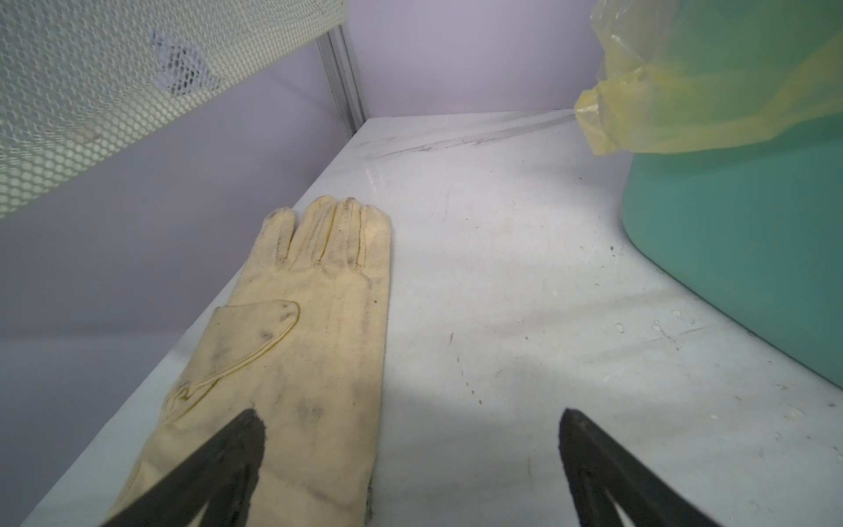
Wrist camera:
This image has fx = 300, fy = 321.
Estimate the distance from the fingertips to the cream glove at (297,341). Give it in centimeters.
Approximately 13.0 centimeters.

